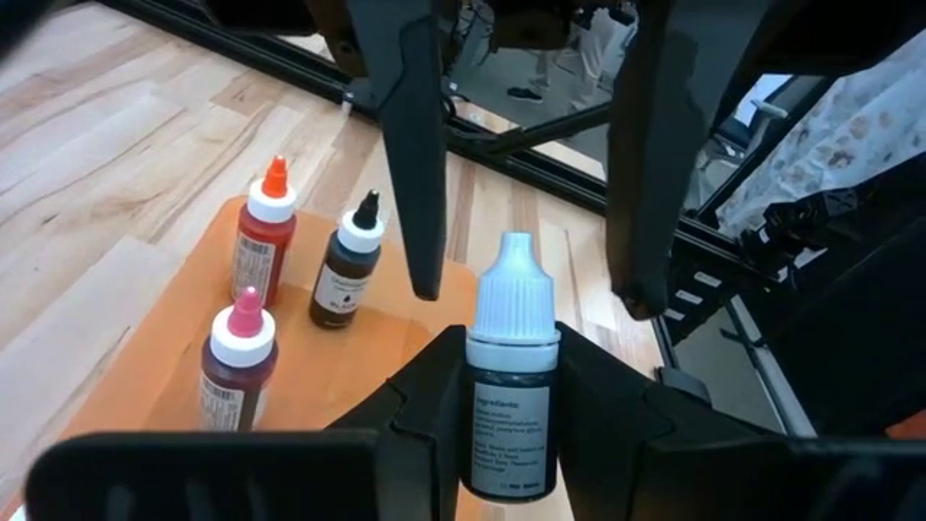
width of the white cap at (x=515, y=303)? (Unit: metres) The white cap at (x=515, y=303): about 0.014 m.
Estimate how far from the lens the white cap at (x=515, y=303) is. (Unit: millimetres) 87 mm from the camera.
